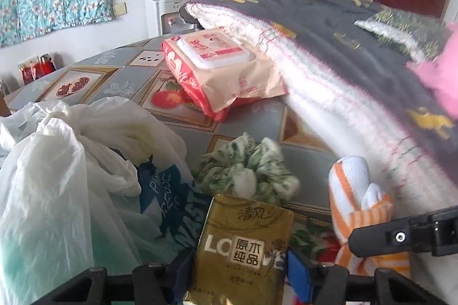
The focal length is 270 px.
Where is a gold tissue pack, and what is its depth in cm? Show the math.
Location: (238, 278)
Edges: (197, 251), (284, 268)
Apparent span = √((284 - 197)² + (268 - 251)²) = 89 px
Real span ≈ 4.5 cm
Depth = focal length · real span / apparent span = 270 · 4.5 / 89 = 13.7 cm
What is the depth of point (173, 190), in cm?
19.4
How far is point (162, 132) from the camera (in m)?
0.199
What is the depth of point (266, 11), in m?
0.405
